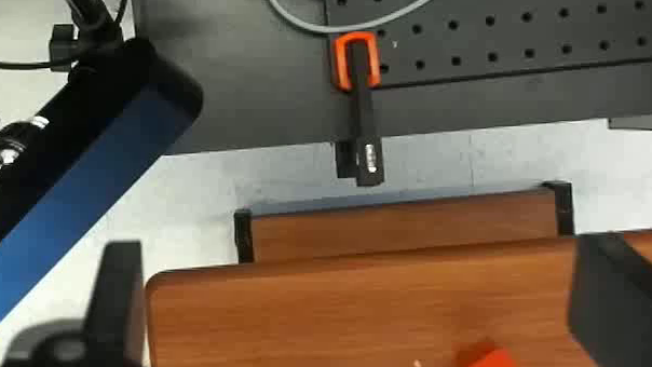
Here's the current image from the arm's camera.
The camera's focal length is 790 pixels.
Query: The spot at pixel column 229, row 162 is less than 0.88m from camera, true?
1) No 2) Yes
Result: 1) No
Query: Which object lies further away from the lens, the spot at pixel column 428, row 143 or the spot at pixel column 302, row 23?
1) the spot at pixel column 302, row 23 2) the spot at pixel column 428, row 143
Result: 2) the spot at pixel column 428, row 143
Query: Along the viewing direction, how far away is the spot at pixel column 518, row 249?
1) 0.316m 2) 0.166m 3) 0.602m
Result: 3) 0.602m
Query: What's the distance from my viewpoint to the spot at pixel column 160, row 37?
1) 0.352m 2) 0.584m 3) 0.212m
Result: 2) 0.584m
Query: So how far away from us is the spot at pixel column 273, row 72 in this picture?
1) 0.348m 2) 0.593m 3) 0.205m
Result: 2) 0.593m
